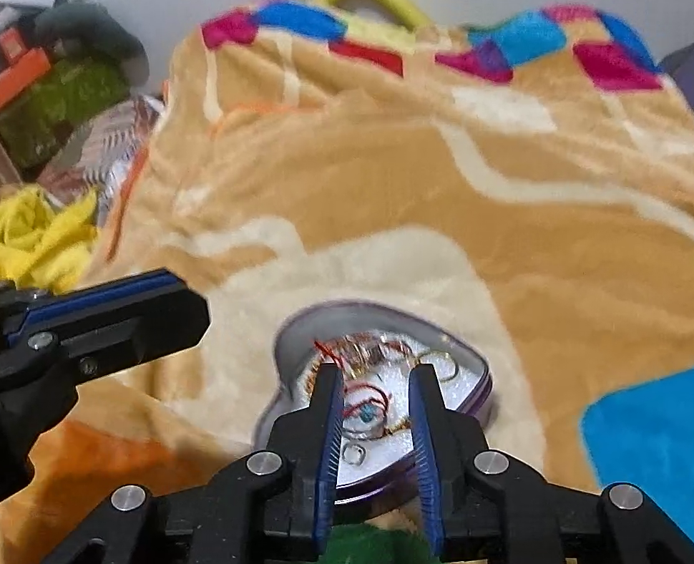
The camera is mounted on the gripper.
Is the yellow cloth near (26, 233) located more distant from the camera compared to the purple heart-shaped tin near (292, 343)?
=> yes
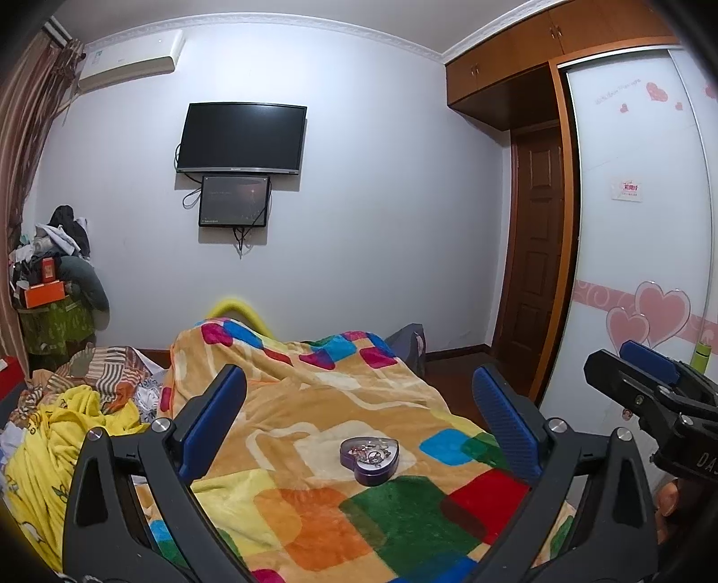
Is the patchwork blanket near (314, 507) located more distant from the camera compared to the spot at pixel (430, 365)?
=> no
